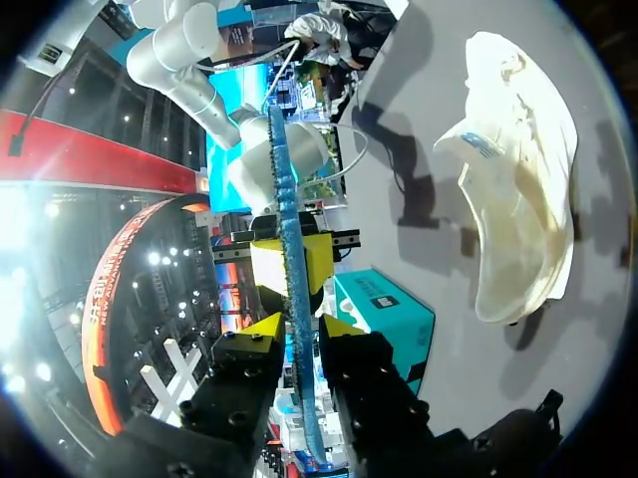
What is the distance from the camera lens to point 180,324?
5021mm

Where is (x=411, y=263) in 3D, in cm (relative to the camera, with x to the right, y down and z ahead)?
(22.5, 5.7, 44.2)

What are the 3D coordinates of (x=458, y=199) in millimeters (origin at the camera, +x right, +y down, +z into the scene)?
(226, -60, 267)

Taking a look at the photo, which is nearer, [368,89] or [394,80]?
[394,80]

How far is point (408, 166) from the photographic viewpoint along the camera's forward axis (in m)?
0.396

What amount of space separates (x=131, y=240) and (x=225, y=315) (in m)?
4.091

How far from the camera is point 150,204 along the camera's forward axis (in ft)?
14.397

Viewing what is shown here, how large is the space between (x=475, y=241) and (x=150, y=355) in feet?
19.829

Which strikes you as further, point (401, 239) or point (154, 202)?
point (154, 202)

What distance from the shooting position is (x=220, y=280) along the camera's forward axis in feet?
20.827

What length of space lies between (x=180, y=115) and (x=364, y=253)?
7.697 m

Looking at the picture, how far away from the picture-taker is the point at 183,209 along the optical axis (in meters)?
5.682

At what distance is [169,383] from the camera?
11.005 ft

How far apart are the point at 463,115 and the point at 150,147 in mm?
6460

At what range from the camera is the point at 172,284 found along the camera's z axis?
500.8 cm

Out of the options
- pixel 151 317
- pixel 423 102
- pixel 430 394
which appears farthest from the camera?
pixel 151 317

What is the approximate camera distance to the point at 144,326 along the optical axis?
140.35 inches

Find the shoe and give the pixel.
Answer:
(519, 199)

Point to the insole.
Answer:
[288, 220]
